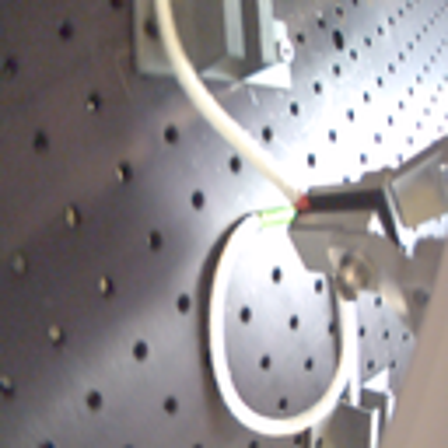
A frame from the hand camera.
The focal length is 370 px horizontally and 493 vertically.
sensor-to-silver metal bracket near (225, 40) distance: 135mm
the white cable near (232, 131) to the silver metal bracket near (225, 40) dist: 27mm
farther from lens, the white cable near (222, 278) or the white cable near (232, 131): the white cable near (222, 278)
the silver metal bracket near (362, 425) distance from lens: 201mm
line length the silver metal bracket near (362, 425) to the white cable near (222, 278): 119mm
